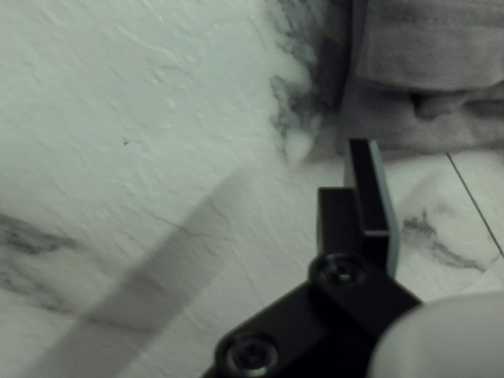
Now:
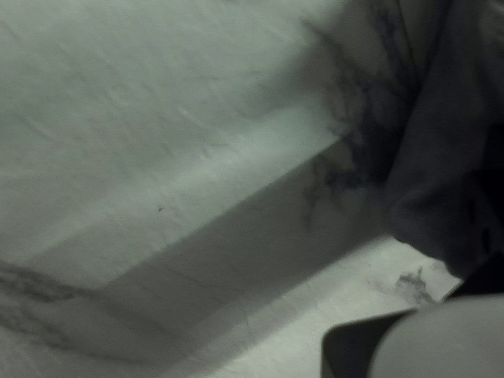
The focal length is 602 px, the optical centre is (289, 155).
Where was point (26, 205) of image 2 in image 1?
out of view
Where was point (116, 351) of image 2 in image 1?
[117, 316]
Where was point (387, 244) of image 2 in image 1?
hidden
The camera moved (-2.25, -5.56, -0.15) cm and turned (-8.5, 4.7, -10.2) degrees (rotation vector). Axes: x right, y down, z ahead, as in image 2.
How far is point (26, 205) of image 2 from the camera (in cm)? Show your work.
Match in image 1: out of view, so can't triangulate
Depth ≈ 15.3 cm
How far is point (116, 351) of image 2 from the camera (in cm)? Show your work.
Match in image 1: (117, 316)
Lens distortion: small
Corrected for the turn = (117, 316) rotated by (8.5, -4.7, 10.2) degrees = (49, 190)
Shift in y = 190 - 351 = -161 px
Pixels from centre = 190 - 155 = 35 px
Depth = (focal length * move down - pixels from centre * move ahead) / shift = (602 * (-5.56) - 35 * (-0.15)) / (-161) = (-3347.12 - (-5.25)) / (-161) = -3341.87 / (-161) = 20.8 cm
